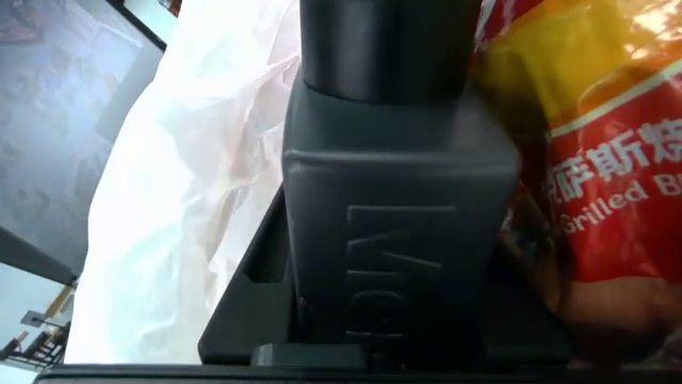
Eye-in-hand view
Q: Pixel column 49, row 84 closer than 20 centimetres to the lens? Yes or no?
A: No
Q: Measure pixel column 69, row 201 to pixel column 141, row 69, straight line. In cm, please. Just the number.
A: 25.8
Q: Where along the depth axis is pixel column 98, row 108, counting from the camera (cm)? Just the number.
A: 43.2
